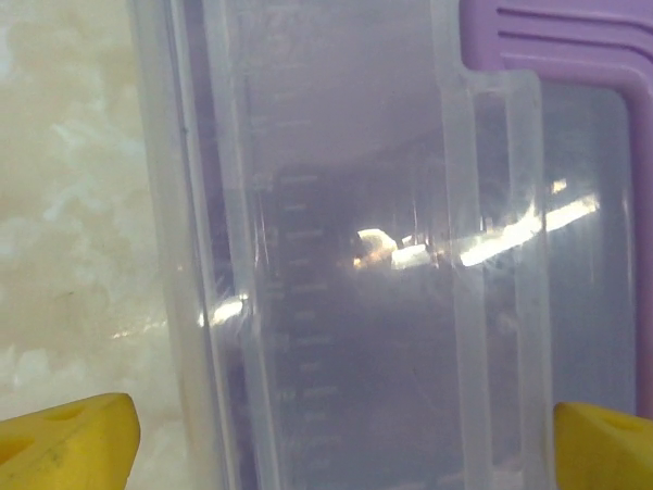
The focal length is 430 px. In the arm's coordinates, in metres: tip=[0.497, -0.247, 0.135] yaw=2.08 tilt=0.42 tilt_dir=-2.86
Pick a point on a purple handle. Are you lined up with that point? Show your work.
Purple handle: at (631, 48)
Spot straight below the gripper: (319, 322)
Gap right in the picture ≈ 0.154 m
Gap up in the picture ≈ 0.138 m
Picture right, in the arm's axes = (cos(yaw), sin(yaw)) = (cos(2.08), sin(2.08)) = (-0.487, 0.873)
Picture up, in the arm's axes = (-sin(yaw), cos(yaw)) = (-0.873, -0.487)
Move = gap right * picture right + gap up * picture up = 0.154 * (-0.487, 0.873) + 0.138 * (-0.873, -0.487) = (-0.195, 0.067) m
Target = tip + move = (0.497, -0.247) + (-0.195, 0.067) = (0.302, -0.180) m
Distance to move = sqrt((-0.195)^2 + 0.067^2) = 0.206 m
Lined up (within 0.02 m)? 0.206 >= 0.02, so no
